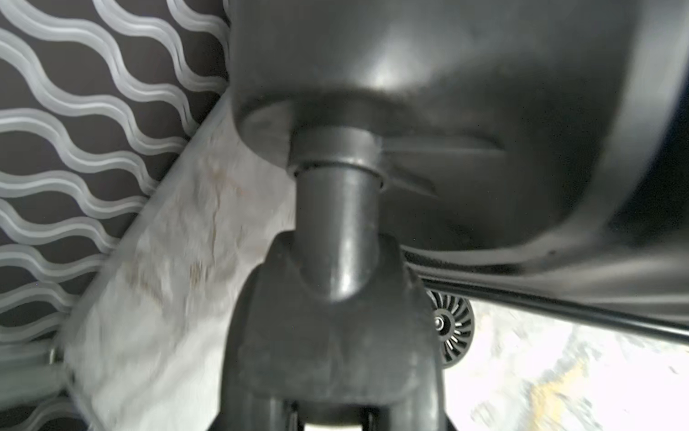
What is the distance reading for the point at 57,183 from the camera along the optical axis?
0.287 meters

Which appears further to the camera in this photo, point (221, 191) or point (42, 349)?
point (42, 349)

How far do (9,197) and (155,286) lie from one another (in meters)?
0.138

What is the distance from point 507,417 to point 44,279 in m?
0.459

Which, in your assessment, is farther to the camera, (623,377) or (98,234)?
(98,234)

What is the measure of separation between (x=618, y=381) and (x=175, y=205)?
1.308ft

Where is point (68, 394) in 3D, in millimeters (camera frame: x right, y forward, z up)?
(-318, 339, -193)

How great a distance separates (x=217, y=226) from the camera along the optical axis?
0.306 m

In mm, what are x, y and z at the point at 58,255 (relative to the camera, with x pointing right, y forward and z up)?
(-307, 321, -41)

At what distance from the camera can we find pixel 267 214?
29.3 centimetres

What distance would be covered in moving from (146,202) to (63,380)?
0.215m

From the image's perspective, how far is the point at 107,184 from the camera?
320 millimetres

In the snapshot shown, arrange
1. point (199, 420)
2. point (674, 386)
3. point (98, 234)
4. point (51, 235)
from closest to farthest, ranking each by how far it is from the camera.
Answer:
point (674, 386)
point (199, 420)
point (51, 235)
point (98, 234)

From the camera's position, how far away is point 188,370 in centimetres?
28.6

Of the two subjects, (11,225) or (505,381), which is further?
(11,225)

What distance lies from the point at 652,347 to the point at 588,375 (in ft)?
0.137

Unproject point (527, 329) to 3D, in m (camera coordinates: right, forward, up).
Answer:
(0.132, 0.221, -0.077)

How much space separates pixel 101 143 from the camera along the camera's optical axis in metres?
0.296

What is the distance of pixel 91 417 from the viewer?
0.315 meters

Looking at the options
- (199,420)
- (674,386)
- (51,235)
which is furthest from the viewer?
(51,235)

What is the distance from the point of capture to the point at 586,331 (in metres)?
0.212

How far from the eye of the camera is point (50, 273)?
32.4 centimetres

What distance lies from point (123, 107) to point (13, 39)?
0.081 metres
